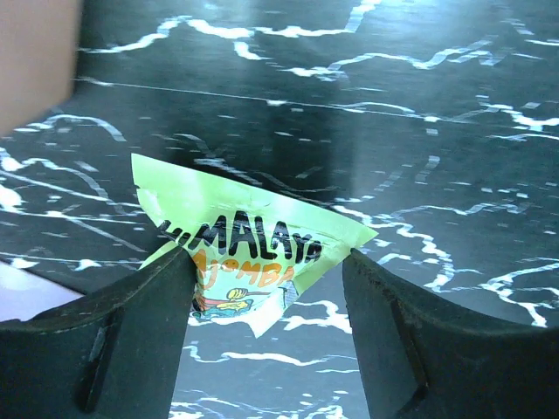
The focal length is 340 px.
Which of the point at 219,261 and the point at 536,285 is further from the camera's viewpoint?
the point at 536,285

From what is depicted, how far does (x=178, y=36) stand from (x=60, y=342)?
9.9 centimetres

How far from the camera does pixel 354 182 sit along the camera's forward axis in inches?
5.70

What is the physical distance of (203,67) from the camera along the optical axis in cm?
11.9

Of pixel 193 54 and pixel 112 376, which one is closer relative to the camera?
pixel 112 376

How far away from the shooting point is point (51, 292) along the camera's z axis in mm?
175

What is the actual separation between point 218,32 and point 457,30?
0.079m

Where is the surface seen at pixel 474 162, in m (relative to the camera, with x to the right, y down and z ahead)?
(0.083, -0.020, 0.139)

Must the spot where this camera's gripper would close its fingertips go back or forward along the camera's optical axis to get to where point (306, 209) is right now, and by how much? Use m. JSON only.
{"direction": "back", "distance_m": 0.020}

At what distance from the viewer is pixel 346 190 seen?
5.78 inches

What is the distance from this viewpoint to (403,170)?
141mm

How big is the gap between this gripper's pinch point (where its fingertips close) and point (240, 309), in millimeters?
30

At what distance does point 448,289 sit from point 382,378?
0.106 metres

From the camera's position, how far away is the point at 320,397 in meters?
0.245

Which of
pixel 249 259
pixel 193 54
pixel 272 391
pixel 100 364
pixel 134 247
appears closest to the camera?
pixel 100 364

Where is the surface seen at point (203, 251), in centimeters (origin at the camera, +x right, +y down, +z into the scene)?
(-2.7, 1.5, 13.3)

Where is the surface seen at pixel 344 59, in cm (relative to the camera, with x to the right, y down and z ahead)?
(2.5, -5.2, 11.7)

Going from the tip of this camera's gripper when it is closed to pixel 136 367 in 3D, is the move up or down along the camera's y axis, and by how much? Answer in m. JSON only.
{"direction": "down", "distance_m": 0.020}

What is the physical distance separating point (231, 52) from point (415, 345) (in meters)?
0.104

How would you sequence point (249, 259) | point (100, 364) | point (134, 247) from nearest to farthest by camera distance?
point (100, 364), point (249, 259), point (134, 247)

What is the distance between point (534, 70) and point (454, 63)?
0.029 metres

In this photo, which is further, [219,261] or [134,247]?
[134,247]

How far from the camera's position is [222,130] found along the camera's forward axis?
0.132 metres

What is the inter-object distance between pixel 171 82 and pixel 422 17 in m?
0.087

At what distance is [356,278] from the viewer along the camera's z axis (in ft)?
0.413

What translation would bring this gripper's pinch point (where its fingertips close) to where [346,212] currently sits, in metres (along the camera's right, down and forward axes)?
(0.034, -0.019, 0.004)

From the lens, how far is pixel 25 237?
162 mm
